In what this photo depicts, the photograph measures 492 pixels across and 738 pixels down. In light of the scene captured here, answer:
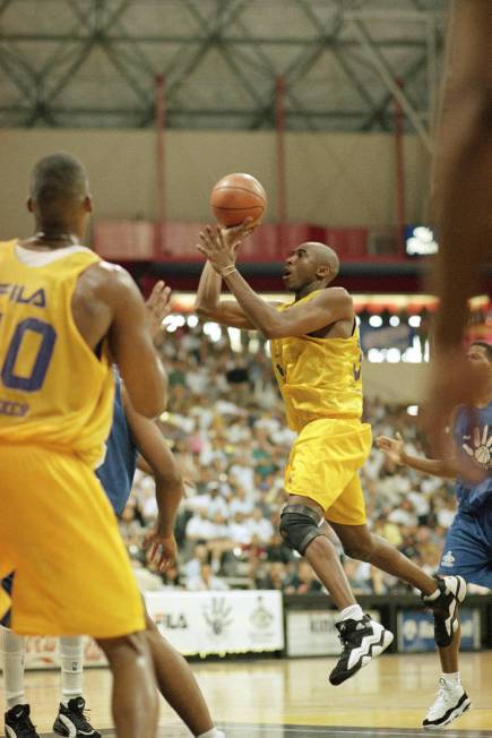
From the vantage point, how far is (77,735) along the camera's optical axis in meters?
10.5

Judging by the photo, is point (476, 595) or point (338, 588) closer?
point (338, 588)

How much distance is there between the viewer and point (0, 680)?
61.5 feet

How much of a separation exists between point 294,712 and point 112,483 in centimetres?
353

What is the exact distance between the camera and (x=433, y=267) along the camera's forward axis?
2515 mm

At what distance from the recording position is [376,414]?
39.4 metres

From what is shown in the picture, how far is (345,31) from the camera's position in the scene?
1763 inches

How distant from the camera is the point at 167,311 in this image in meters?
8.87

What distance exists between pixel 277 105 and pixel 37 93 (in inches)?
197

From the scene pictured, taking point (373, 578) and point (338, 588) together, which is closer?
point (338, 588)

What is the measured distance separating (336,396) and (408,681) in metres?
6.11

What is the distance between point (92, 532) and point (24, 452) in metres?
0.35

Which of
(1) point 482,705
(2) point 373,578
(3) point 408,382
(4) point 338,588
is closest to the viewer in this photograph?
(4) point 338,588

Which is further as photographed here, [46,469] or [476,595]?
[476,595]

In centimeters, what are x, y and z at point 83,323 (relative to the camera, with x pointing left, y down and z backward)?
(50, -14, -666)

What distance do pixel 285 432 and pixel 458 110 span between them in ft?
108

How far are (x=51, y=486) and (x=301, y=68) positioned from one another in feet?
129

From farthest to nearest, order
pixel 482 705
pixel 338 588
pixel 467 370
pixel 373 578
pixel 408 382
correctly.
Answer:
pixel 408 382 > pixel 373 578 > pixel 482 705 > pixel 338 588 > pixel 467 370

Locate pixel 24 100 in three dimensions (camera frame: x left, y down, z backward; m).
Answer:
(4.48, -5.43, -43.54)

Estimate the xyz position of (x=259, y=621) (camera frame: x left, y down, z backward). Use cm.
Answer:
(-15, 274, -2338)

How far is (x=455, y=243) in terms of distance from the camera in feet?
8.21

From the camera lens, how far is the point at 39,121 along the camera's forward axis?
43.8 meters

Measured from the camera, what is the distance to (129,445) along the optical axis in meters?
10.2
